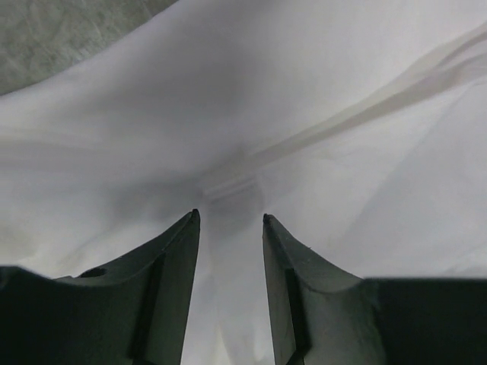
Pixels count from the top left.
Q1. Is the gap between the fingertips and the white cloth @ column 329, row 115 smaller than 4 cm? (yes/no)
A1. No.

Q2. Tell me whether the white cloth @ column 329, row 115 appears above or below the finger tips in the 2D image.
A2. Above.

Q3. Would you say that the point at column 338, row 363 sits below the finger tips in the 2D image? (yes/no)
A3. Yes.

